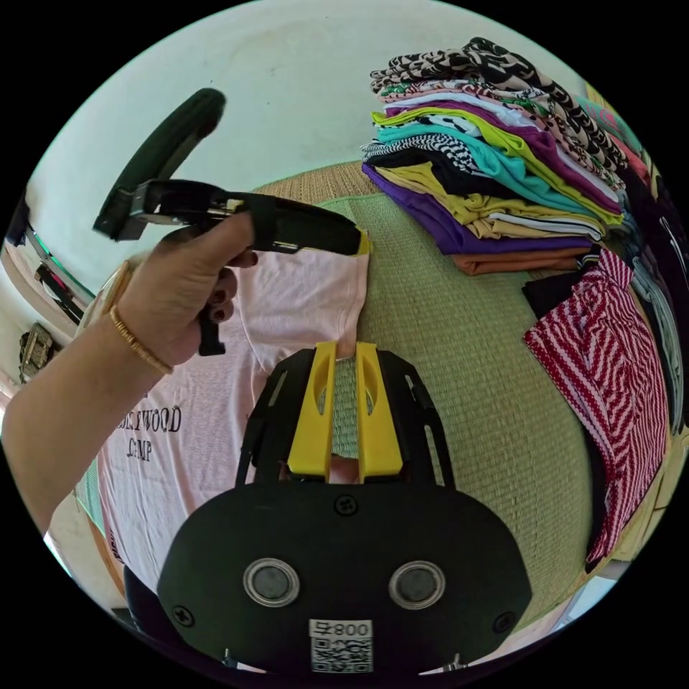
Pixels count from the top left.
Prompt: Determine whether the spot at pixel (226, 448) is located at a distance greater than 40 centimetres from the camera.
Response: no

Prompt: From the camera, how far is the spot at pixel (322, 320)? Answer in a sentence.
Response: That's 24.8 centimetres.

Prompt: Let me know the depth of the spot at pixel (222, 362). Answer in a sentence.
Response: The depth is 25.7 centimetres.

Prompt: Taking depth into account, what's the distance between the spot at pixel (191, 481) and the spot at pixel (222, 362)? Tell me briefly.
Response: Close to 17.9 centimetres.

